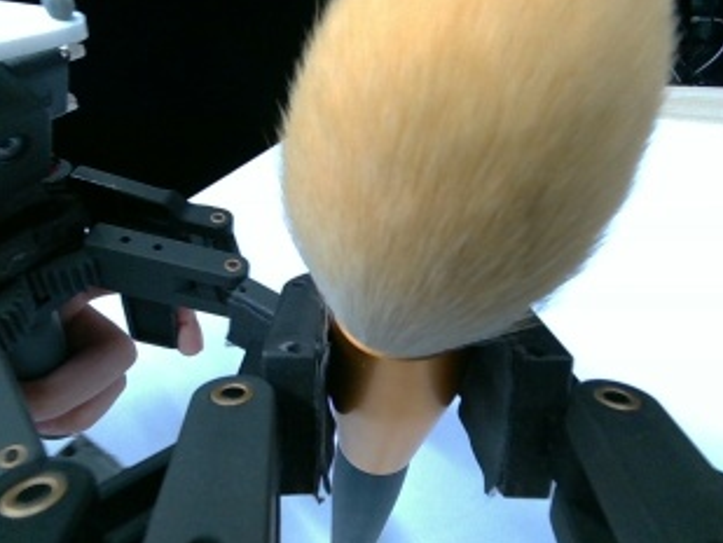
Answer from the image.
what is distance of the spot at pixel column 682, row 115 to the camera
Roughly 36.5 cm.
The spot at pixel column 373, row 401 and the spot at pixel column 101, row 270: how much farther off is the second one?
6.0 cm more distance.
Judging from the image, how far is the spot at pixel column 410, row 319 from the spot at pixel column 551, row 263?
~1.8 cm
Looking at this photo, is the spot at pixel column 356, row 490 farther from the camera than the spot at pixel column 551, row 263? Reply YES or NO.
YES.
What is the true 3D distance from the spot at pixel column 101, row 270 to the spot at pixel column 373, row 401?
Looks like 10.2 cm.
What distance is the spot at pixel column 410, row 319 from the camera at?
I'd say 6.5 cm.
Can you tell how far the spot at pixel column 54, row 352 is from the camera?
The camera is 16.9 cm from the spot at pixel column 54, row 352.
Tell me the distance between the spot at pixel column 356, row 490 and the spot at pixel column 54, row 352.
About 11.9 cm, straight-line.
